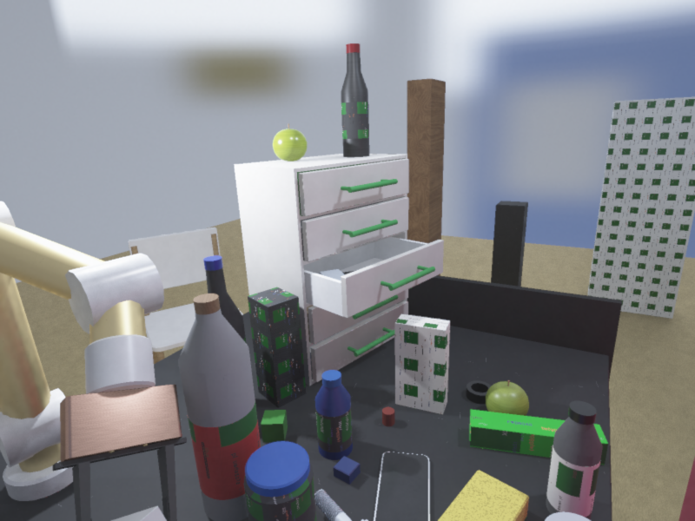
Prompt: What's the straight distance from the bolt seen at (330, 507) over to the box seen at (519, 433)? No need to be exact.
Response: 0.32 metres

Prompt: Is it the bolt seen at (330, 507) or the bottle seen at (334, 418) that's farther from the camera?
Response: The bottle

Prompt: Which is closer to where the photo was taken from, point (483, 491) or the box seen at (519, 433)?
Response: Point (483, 491)

Prompt: Of point (347, 339) and the cap seen at (388, 417), which one is farther from the camera?
Response: Point (347, 339)

Prompt: Depth estimate for point (441, 95), please. No need to be exact.
Response: 2.29 metres

Prompt: From the camera, how far is point (583, 491)? No need to be exact.
Response: 0.54 metres

Prompt: Depth reading at point (109, 296)? No need to be exact.
Response: 0.51 metres

